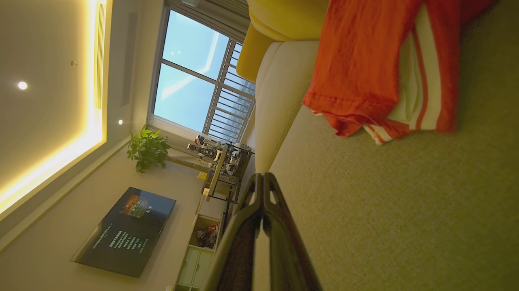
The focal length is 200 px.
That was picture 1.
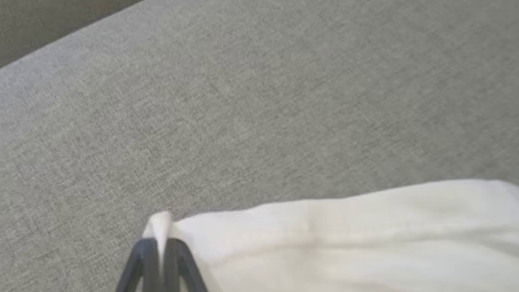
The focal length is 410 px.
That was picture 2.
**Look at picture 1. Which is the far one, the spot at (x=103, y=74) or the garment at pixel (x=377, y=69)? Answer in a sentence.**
It's the spot at (x=103, y=74).

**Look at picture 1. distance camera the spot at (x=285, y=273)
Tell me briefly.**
Close to 6 cm.

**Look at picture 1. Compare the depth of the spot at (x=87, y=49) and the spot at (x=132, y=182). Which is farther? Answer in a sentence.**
My answer is the spot at (x=132, y=182).

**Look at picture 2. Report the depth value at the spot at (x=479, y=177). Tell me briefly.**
Maybe 15 cm.

